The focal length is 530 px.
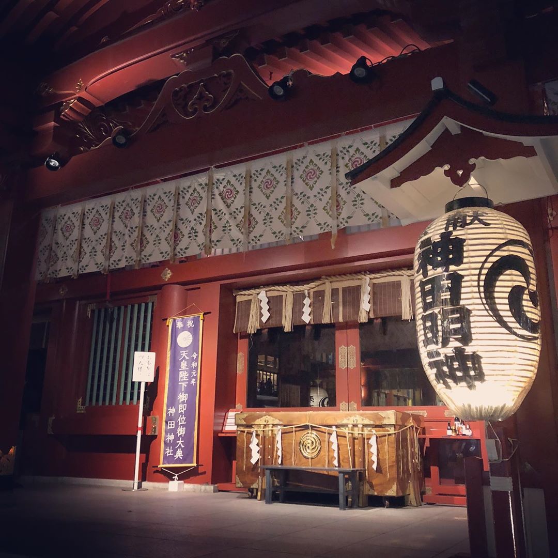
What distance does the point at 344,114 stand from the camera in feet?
14.5

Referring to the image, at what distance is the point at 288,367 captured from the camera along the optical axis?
301 inches

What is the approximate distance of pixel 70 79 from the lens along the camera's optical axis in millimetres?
5723

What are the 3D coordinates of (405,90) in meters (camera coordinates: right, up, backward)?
(1.01, 1.51, -4.20)

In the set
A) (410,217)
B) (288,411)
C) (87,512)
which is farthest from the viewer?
(288,411)

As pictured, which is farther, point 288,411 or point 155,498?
point 288,411

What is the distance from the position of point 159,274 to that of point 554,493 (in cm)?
648

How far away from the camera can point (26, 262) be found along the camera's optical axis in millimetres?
6152

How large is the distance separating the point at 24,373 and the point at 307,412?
3.31m

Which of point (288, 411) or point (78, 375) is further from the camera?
point (78, 375)

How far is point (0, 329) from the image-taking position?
5738 mm

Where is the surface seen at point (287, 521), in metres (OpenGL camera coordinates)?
(0.07, -2.08, -4.52)

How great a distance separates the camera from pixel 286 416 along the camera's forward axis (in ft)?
20.7

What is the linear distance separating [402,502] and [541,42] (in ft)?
15.3

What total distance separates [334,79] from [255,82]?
0.81 metres

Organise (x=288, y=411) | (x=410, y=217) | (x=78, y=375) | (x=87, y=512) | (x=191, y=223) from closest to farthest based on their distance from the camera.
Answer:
(x=410, y=217)
(x=87, y=512)
(x=191, y=223)
(x=288, y=411)
(x=78, y=375)

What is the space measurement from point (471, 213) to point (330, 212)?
1939 mm

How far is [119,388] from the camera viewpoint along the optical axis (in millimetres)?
8453

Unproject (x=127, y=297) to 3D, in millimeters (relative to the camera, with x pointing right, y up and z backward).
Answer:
(-2545, -317, -8836)

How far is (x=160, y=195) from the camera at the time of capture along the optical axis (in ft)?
20.6

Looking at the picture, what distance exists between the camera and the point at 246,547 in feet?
11.0

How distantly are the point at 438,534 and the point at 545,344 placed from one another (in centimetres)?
172

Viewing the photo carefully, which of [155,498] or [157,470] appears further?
[157,470]
